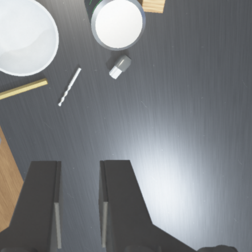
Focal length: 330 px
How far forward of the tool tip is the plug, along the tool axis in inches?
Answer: 14.6
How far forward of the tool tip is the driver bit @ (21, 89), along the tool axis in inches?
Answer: 14.6
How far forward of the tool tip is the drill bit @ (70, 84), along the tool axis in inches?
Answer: 14.8
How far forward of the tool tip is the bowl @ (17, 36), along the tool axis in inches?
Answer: 14.8
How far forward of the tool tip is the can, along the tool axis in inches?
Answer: 9.8
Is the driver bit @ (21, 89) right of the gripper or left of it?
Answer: left
